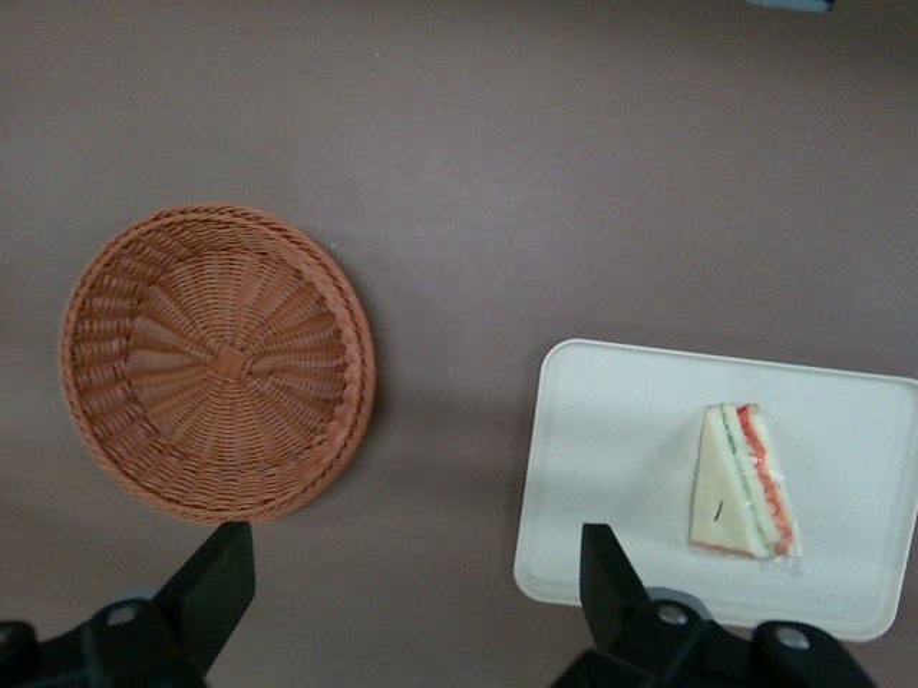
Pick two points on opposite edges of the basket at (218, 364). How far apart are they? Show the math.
Actual span ~ 28.9 cm
Edges: (60, 364), (375, 364)
Span in the image = 375 - 60 = 315 px
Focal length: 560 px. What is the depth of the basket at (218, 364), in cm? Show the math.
Distance from the camera = focal length * actual span / span in the image = 560 * 28.9 / 315 = 51.4 cm
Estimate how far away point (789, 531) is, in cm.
47.9
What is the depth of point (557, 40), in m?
0.510
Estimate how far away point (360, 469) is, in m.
0.556
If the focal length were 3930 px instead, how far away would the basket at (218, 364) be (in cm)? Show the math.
Distance from the camera = focal length * actual span / span in the image = 3930 * 28.9 / 315 = 360.6 cm
